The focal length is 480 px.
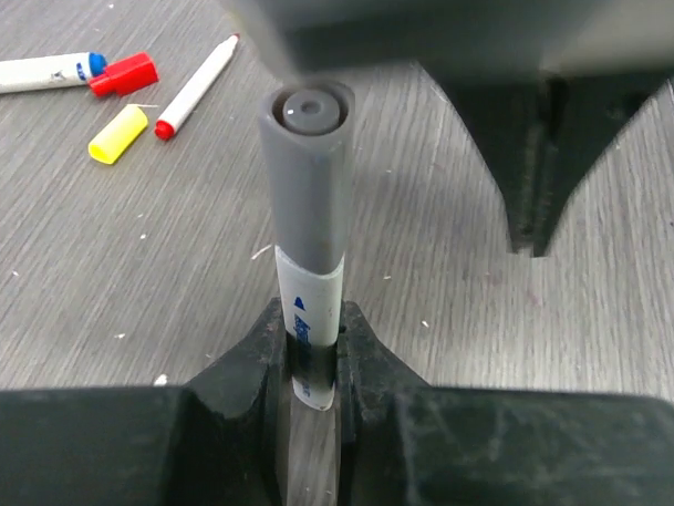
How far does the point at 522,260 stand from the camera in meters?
0.19

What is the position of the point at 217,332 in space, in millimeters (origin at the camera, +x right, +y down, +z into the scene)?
(-44, 29, 172)

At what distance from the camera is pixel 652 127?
237 mm

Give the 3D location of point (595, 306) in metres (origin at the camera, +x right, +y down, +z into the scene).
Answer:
(0.097, 0.020, 0.182)

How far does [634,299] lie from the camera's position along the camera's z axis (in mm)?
183

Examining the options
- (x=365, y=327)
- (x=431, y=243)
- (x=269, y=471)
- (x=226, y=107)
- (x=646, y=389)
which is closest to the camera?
(x=269, y=471)

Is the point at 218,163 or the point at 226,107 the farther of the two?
the point at 226,107

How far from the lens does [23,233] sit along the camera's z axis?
0.20 metres

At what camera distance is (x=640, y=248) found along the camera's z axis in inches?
7.73

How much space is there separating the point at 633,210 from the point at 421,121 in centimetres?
10.2

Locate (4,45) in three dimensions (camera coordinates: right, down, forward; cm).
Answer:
(-19.4, -12.1, 26.9)

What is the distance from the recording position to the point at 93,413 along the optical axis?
0.03 meters

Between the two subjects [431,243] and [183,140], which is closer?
[431,243]

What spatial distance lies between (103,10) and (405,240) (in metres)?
0.25

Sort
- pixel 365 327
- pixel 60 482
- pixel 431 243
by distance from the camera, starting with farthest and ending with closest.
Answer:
pixel 431 243 > pixel 365 327 > pixel 60 482

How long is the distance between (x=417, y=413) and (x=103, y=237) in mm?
190

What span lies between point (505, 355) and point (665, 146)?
5.62 inches

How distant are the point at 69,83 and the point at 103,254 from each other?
0.11 m

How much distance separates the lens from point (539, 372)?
0.17 metres

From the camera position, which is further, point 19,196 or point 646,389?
point 19,196

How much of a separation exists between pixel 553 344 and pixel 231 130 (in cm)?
17.0

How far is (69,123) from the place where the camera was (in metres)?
0.23

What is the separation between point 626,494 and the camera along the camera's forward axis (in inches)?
1.20
